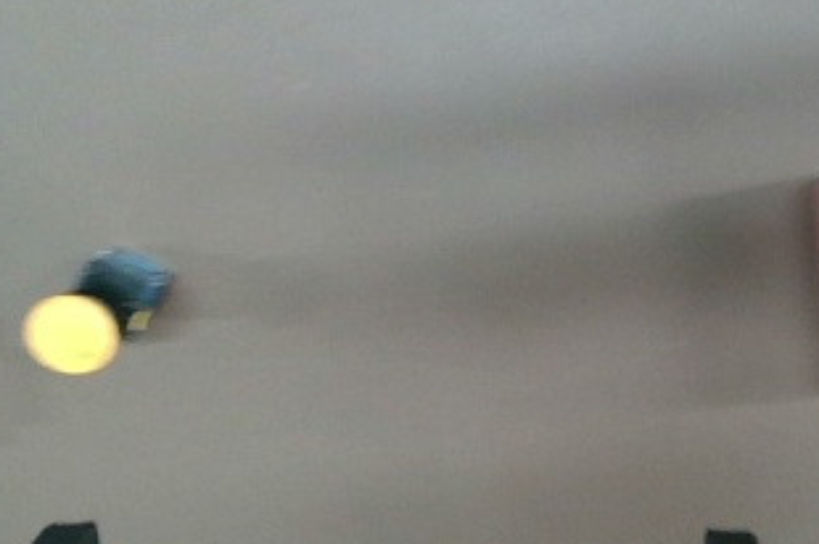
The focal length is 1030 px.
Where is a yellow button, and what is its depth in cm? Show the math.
Location: (70, 331)
Endpoints: (22, 335), (120, 335)
Apparent size = 120 - 22 = 98 px
Physical size: about 4.5 cm
Distance = focal length * physical size / apparent size = 1030 * 4.5 / 98 = 47.3 cm
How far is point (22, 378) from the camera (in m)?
0.562
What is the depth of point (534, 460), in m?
0.546
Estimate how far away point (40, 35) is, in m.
0.524
